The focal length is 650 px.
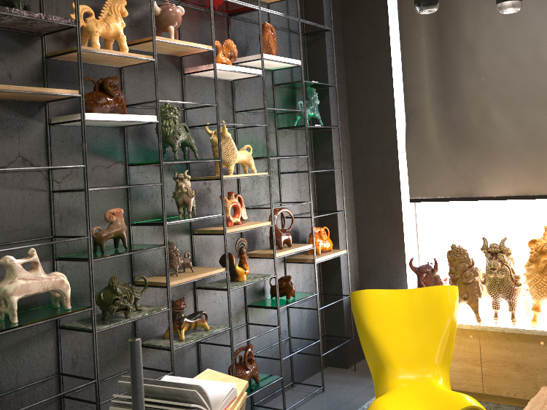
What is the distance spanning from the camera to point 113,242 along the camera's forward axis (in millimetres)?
3590

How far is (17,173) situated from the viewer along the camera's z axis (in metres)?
3.12

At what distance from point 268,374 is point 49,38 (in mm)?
2564

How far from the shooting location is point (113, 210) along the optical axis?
3.40m

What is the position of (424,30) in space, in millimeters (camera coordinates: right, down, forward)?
(1193, -1378, 4965)

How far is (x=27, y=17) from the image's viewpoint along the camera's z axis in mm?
2842

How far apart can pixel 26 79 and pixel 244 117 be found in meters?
1.72

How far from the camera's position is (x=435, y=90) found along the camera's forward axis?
16.3 ft

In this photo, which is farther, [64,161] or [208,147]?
[208,147]

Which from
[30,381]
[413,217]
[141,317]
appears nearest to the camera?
[30,381]

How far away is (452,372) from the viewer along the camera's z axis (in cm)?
446

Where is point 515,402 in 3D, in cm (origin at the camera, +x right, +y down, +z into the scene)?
(157, 128, 427)

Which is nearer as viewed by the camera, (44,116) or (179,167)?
(44,116)

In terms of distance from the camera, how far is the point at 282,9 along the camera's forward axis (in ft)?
16.3

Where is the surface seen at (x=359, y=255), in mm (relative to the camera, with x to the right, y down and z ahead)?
(731, 421, 5482)

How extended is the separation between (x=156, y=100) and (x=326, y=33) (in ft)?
7.05

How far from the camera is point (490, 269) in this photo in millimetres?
4176

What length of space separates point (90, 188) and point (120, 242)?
37 centimetres

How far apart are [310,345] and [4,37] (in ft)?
9.43

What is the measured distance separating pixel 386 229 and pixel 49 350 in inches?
115

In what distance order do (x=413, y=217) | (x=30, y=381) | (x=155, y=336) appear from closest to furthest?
(x=30, y=381)
(x=155, y=336)
(x=413, y=217)

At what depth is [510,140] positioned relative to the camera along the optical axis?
4651 millimetres
